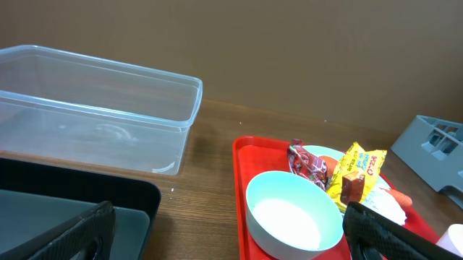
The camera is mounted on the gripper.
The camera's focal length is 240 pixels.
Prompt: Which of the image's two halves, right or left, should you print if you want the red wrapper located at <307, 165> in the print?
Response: Right

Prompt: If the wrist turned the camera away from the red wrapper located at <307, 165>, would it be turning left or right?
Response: Left

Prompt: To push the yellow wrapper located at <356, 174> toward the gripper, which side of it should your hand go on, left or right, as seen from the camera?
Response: Right

